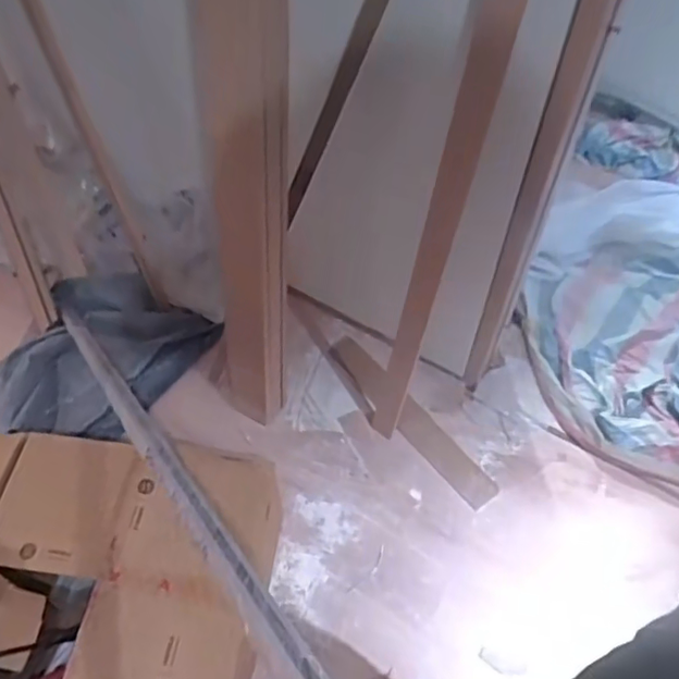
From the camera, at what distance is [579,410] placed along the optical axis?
144.3 cm

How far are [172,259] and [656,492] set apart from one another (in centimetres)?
124.5

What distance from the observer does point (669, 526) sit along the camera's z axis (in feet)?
4.347

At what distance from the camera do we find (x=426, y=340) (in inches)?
59.44

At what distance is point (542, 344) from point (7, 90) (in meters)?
1.329

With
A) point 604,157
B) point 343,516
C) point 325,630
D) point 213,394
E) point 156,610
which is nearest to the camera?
point 156,610

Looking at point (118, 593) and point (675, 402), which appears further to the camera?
point (675, 402)

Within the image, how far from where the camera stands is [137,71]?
144.8 centimetres

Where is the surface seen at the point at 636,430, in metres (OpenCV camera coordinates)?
(0.660, 0.202, 1.384)

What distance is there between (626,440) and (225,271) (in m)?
0.948

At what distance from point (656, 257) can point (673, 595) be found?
2.651 feet

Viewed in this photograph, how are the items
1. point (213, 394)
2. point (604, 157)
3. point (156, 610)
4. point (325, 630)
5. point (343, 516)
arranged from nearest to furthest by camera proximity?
1. point (156, 610)
2. point (325, 630)
3. point (343, 516)
4. point (213, 394)
5. point (604, 157)

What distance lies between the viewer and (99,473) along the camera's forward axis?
1153mm

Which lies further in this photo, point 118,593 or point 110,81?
point 110,81

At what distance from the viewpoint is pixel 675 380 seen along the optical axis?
147.5 centimetres

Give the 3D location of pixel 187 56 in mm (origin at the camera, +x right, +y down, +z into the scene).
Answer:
(-324, -605, 1326)

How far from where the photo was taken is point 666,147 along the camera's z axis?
1.760 m

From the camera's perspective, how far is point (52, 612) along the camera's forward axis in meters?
1.175

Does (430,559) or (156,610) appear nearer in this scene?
(156,610)

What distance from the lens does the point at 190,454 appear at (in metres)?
1.106

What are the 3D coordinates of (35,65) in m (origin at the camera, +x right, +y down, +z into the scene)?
(-0.745, -0.670, 1.522)

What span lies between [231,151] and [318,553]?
2.689 feet

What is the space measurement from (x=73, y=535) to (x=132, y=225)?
0.743 metres
